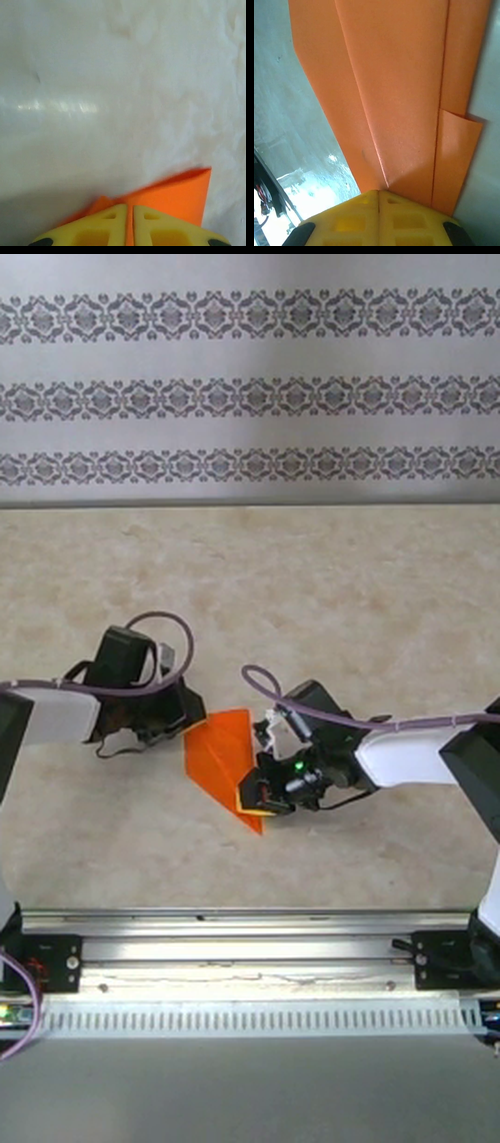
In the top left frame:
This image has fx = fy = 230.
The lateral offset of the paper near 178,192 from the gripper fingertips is 2.5 cm right.
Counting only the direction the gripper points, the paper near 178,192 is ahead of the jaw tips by 2.3 cm.
